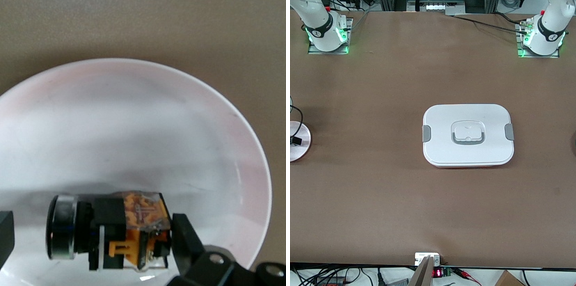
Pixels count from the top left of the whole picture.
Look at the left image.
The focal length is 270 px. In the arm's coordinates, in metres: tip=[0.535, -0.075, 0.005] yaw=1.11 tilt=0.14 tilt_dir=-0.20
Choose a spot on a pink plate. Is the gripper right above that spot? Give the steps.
Pink plate: at (112, 127)
Going straight down, the gripper lands at: (95, 219)
Gap right in the image ≈ 0.012 m
Gap up in the image ≈ 0.057 m
Image right, in the arm's axes = (cos(yaw), sin(yaw)) = (cos(1.11), sin(1.11)) = (0.445, 0.896)
Image up, in the arm's axes = (-sin(yaw), cos(yaw)) = (-0.896, 0.445)
Move = gap right × image right + gap up × image up = 0.012 × (0.445, 0.896) + 0.057 × (-0.896, 0.445) = (-0.046, 0.036) m
New position = tip + move = (0.535, -0.075) + (-0.046, 0.036) = (0.489, -0.039) m
Distance to move = √((-0.046)² + 0.036²) = 0.058 m
Lined up (within 0.02 m)? 0.058 ≥ 0.02, so no
